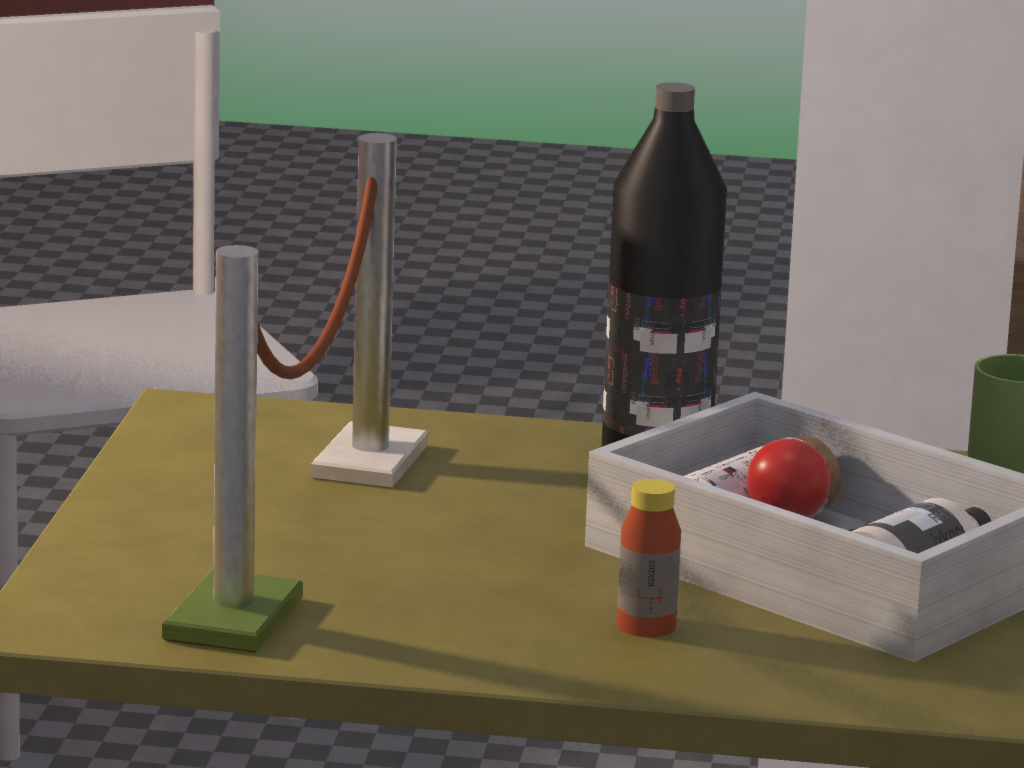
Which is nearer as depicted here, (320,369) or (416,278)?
(320,369)

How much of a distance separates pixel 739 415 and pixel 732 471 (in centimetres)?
12.9

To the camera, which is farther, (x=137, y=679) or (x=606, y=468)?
(x=606, y=468)

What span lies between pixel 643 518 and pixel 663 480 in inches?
1.40

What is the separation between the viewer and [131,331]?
14.788 ft

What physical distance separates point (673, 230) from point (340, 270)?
3730 millimetres

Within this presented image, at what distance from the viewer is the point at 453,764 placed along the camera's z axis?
4.375 m

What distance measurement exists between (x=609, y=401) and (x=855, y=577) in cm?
35.8

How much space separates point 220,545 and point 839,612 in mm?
437

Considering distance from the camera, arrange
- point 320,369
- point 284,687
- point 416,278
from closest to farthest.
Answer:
point 284,687, point 320,369, point 416,278

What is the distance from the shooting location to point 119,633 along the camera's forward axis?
7.898 feet

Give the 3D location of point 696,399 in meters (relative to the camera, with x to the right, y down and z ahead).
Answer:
(0.144, 0.012, 2.704)

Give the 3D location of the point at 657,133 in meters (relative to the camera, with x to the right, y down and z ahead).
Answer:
(0.111, -0.192, 2.655)

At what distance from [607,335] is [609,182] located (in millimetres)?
4287

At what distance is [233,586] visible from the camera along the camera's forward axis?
95.04 inches

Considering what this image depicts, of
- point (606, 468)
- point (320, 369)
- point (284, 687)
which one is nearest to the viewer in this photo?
point (284, 687)

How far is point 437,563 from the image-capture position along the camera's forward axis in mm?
2551

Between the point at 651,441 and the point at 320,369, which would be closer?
the point at 651,441

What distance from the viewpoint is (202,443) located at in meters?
2.776

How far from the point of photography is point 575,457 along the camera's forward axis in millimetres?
2776

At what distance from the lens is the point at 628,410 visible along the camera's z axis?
2706 millimetres

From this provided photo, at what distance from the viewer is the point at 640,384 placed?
2694 millimetres

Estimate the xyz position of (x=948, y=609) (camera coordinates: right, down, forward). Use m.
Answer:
(0.305, 0.158, 2.427)
